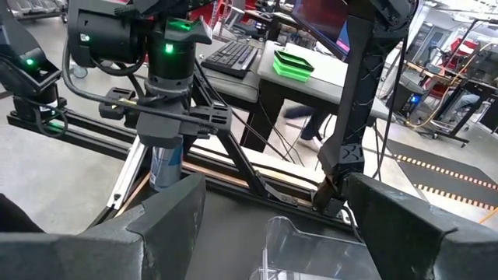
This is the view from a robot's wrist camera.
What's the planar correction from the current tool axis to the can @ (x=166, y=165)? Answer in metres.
left by 0.153, then down by 0.127
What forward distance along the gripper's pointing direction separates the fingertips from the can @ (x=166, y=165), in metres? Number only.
0.278
